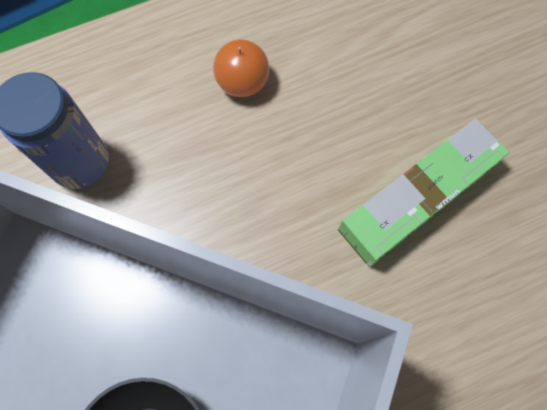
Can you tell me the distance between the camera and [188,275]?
0.504 m

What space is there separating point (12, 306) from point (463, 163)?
0.481 metres

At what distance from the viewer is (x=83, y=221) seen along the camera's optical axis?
42.1cm

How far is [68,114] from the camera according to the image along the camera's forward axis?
1.522 ft

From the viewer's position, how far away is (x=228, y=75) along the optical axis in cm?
55.6

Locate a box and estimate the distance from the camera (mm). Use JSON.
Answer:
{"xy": [421, 191], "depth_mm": 529}

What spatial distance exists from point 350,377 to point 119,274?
0.252m

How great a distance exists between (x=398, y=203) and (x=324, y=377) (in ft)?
0.611

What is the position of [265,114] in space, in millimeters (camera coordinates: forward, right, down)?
(596, -9, -104)

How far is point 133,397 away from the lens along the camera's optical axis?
0.486 meters

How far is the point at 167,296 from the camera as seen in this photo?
0.530 metres

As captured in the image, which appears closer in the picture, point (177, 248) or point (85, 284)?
point (177, 248)

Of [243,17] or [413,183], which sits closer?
[413,183]

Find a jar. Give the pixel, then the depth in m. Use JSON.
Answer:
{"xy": [51, 130], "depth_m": 0.449}

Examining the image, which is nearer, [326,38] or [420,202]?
[420,202]

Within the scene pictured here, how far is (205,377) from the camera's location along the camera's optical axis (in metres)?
0.507

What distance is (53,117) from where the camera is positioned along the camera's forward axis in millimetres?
444

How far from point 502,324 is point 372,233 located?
164 millimetres

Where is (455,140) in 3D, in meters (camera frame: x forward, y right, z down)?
(0.547, 0.191, -0.068)
